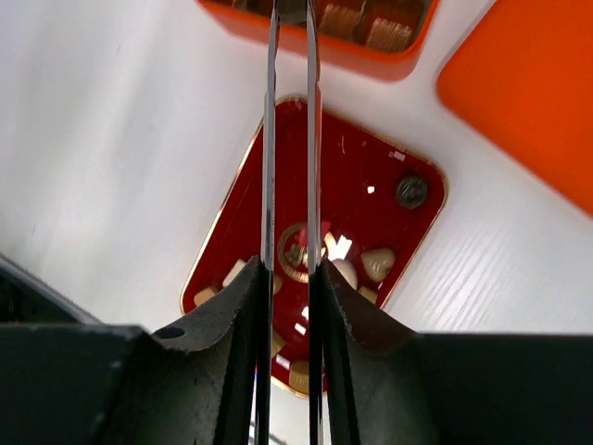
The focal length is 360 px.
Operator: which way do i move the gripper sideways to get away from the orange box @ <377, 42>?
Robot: Left.
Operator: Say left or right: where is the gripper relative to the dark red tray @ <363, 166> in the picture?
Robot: Left.
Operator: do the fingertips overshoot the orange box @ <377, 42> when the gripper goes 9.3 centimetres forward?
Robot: No.
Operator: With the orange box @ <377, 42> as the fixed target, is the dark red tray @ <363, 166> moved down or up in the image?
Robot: Up.
